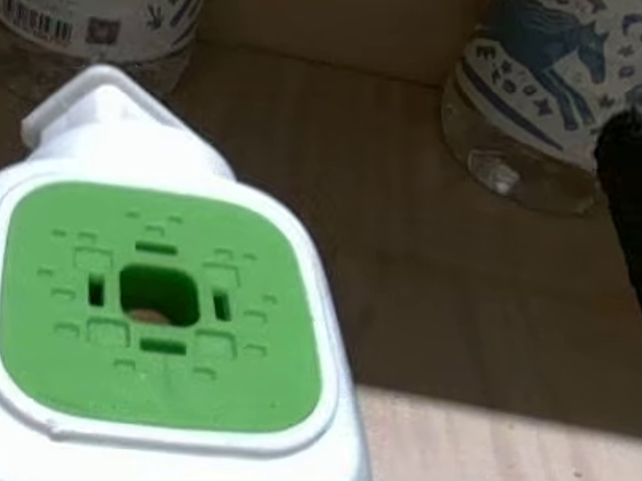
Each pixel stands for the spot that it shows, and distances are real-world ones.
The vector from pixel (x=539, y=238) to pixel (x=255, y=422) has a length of 0.255 meters.
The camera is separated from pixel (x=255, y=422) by 0.098 meters.
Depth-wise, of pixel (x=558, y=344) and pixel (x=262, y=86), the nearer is pixel (x=558, y=344).
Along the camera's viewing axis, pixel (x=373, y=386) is 0.271 meters out.
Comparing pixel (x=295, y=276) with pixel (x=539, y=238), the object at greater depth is pixel (x=539, y=238).
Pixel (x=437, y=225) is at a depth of 0.334 meters.
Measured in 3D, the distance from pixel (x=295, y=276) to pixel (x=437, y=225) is 0.224 meters.
